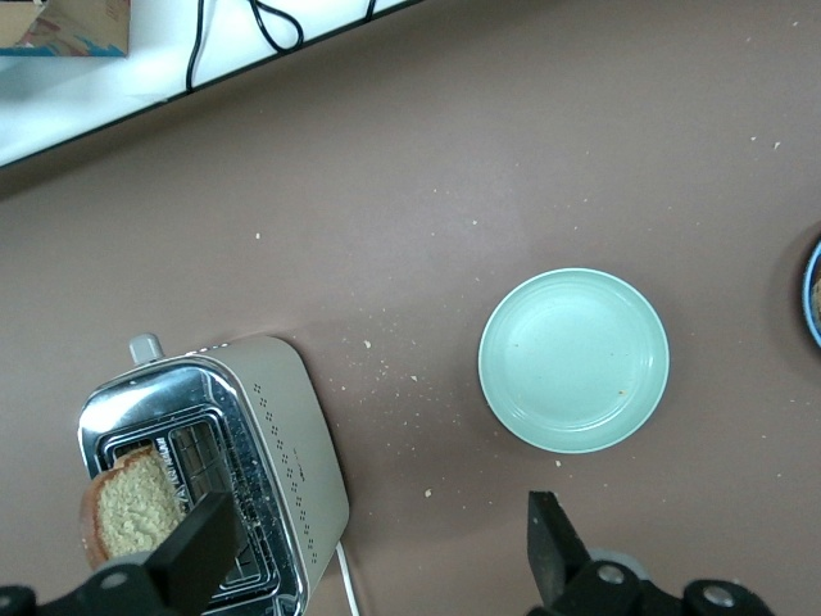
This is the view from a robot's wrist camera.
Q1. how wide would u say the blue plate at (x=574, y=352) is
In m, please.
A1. 0.197 meters

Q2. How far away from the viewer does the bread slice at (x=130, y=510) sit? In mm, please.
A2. 386 millimeters

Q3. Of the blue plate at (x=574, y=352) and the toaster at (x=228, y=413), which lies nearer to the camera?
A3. the toaster

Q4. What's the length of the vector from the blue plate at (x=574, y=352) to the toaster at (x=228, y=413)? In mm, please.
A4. 355 millimeters

